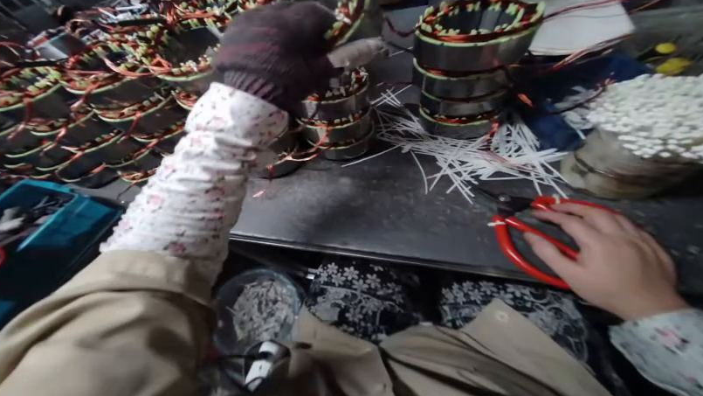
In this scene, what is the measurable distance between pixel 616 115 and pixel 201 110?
1.193ft

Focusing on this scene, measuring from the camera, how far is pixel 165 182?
0.193m

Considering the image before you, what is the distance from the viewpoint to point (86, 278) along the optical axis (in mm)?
180

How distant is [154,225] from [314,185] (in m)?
0.264

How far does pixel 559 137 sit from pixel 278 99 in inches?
15.33

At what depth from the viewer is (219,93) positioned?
0.172 meters

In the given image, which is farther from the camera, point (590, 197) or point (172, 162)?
point (590, 197)

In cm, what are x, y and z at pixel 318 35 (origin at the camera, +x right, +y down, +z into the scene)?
(-2.1, -14.9, 16.4)

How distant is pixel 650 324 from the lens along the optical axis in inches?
11.55

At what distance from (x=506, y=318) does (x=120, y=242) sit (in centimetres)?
48.2

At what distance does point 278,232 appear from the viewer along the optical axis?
40.8cm

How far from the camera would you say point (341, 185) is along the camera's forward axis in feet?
1.432

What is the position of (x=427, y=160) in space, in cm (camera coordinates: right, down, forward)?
(11.3, -7.9, 43.7)

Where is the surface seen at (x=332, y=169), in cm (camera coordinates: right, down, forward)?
(-3.4, -6.5, 45.5)

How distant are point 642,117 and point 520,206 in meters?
0.165

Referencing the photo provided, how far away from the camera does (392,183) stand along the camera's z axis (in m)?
0.426

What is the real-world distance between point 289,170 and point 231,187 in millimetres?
241

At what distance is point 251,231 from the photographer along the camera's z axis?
41.6cm

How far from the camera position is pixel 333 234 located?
396mm
